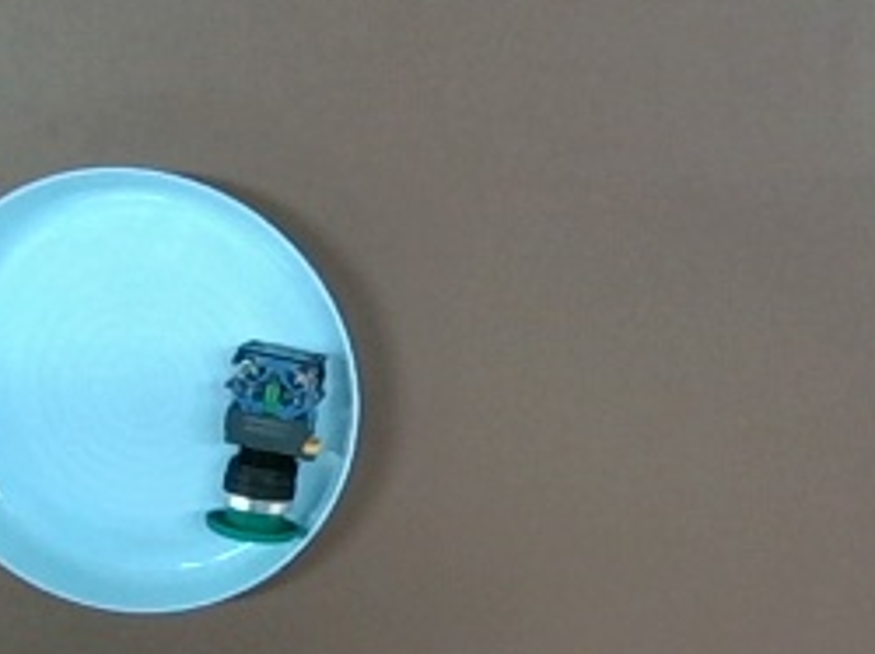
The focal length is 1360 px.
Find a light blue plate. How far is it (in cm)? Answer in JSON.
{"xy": [89, 309], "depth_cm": 56.0}
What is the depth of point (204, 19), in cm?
53.6
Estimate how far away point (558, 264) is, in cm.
55.9
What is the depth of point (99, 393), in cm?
56.8
